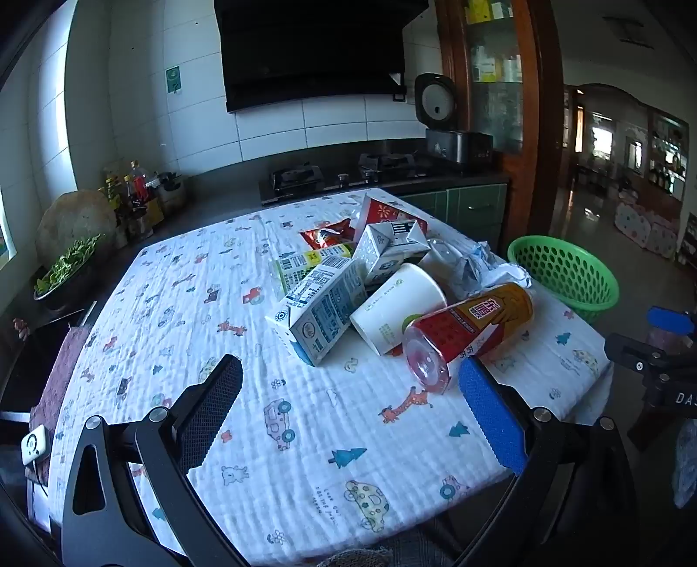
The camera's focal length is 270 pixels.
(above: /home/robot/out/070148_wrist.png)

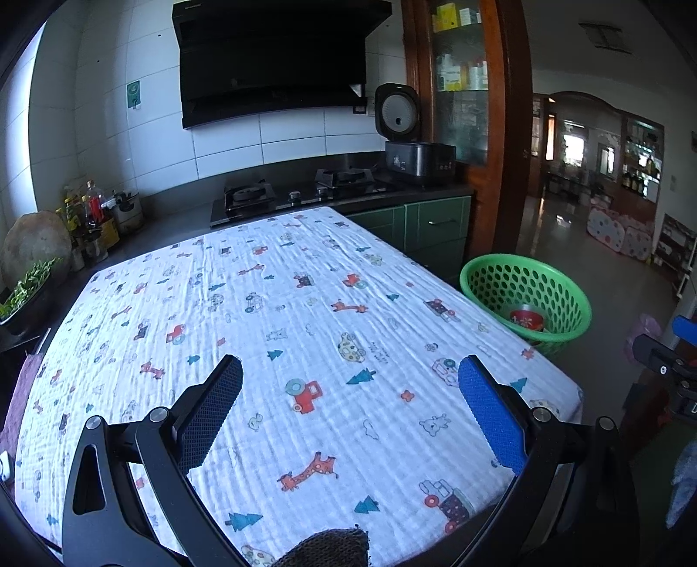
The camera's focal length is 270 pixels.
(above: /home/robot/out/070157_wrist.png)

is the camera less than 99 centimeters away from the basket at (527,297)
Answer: Yes
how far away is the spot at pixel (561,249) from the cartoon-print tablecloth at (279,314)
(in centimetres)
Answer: 307.4 centimeters
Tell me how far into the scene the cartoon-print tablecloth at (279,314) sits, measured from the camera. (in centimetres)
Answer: 36.0 centimeters
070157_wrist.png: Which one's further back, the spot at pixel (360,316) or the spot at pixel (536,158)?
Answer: The spot at pixel (536,158)
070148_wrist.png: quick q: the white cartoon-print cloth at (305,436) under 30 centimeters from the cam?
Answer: Yes
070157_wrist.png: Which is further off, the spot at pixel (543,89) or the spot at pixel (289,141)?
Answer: The spot at pixel (543,89)
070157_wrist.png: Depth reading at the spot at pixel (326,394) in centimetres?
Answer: 24.8 centimeters
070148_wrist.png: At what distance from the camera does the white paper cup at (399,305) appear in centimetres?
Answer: 25.3 centimeters
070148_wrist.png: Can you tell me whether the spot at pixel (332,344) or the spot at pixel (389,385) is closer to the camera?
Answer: The spot at pixel (389,385)
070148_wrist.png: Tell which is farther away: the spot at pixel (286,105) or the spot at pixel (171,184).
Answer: The spot at pixel (286,105)
